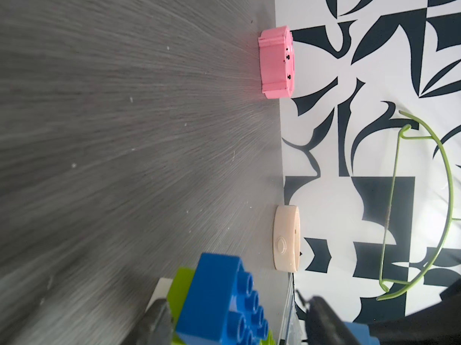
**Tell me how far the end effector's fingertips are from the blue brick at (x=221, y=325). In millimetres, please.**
Around 11 millimetres to the blue brick at (x=221, y=325).

